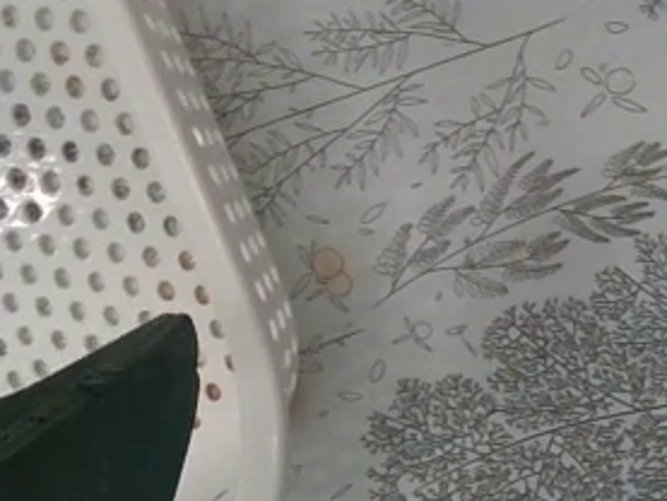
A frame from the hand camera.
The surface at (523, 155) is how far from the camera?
In this image, the depth of the surface at (523, 155) is roughly 280 mm.
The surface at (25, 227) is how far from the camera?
In this image, the depth of the surface at (25, 227) is roughly 325 mm.
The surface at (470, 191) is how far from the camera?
In this image, the depth of the surface at (470, 191) is roughly 286 mm.
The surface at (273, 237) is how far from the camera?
In this image, the depth of the surface at (273, 237) is roughly 307 mm.
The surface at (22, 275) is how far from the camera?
In this image, the depth of the surface at (22, 275) is roughly 329 mm.
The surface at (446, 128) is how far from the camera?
In this image, the depth of the surface at (446, 128) is roughly 286 mm.
